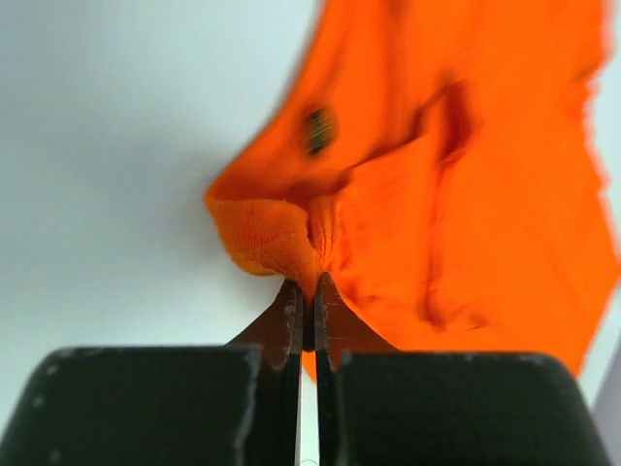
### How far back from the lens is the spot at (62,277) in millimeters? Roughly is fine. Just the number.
121

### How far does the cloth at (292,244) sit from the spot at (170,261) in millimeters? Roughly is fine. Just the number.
45

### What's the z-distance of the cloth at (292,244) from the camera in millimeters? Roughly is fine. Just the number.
142

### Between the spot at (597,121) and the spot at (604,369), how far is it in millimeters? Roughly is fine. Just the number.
453

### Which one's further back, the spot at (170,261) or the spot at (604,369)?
spot at (604,369)

